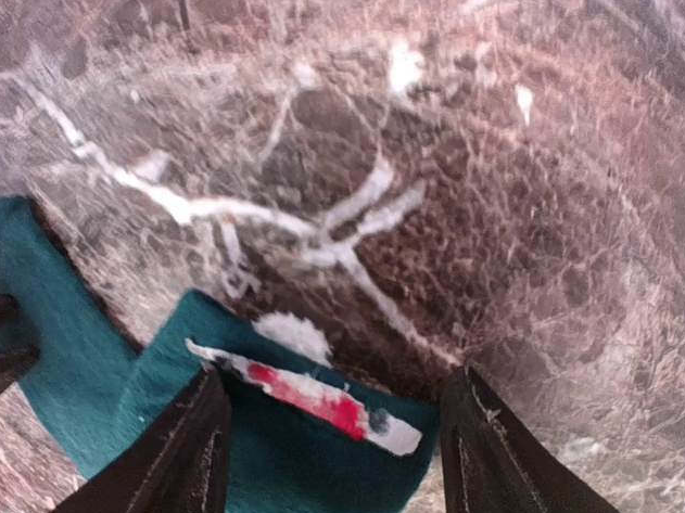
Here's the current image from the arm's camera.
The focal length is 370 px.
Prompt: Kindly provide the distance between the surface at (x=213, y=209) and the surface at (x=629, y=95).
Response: I'd say 11.8cm.

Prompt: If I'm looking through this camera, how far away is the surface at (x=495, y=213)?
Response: Estimated at 8.4cm.

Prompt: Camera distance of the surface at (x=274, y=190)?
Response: The surface at (x=274, y=190) sits about 9.2cm away.

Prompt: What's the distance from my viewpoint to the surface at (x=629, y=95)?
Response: Close to 7.3cm.

